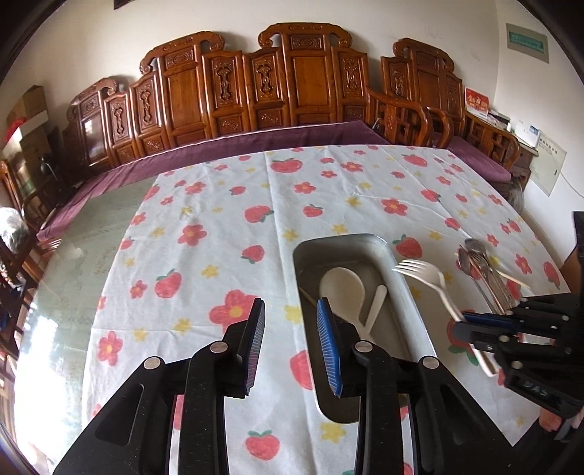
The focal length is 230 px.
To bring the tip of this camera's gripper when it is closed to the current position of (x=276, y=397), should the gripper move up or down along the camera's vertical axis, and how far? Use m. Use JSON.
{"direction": "down", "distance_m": 0.122}

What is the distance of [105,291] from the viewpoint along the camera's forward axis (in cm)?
29.5

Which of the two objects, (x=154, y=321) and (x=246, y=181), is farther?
(x=246, y=181)

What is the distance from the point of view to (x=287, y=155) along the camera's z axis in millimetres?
571

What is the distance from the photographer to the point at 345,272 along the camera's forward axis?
0.883ft

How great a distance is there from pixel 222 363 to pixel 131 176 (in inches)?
46.52

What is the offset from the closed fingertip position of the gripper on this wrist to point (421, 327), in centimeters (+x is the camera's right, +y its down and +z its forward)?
(13.2, 4.5, 5.9)

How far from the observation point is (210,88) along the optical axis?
3.047 feet

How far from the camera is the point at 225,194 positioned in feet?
1.498

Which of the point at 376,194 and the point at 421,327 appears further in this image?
the point at 376,194

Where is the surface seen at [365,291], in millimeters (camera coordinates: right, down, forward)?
(97, 56, 280)

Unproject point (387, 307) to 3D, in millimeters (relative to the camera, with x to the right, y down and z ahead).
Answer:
(122, 76, 262)

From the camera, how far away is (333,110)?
1.075 meters

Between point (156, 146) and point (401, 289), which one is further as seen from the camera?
point (156, 146)

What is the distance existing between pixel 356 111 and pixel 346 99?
0.096 meters

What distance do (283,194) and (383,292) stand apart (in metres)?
0.273

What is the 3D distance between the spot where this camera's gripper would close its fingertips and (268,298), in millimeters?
160

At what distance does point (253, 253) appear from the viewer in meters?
0.338

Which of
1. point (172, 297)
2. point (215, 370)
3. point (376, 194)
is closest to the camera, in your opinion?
point (215, 370)

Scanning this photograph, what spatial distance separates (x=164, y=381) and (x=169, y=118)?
1.369 meters

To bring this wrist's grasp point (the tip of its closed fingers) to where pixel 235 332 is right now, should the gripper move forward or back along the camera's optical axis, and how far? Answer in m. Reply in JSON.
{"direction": "back", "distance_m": 0.037}

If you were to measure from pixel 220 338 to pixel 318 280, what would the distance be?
0.485ft

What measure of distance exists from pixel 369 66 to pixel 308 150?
975 mm

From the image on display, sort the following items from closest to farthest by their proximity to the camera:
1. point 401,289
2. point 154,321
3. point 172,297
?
point 401,289
point 154,321
point 172,297

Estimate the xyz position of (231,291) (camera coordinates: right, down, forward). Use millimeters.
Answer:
(-81, 58, 295)

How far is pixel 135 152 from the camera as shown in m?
1.036

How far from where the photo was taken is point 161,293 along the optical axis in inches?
11.56
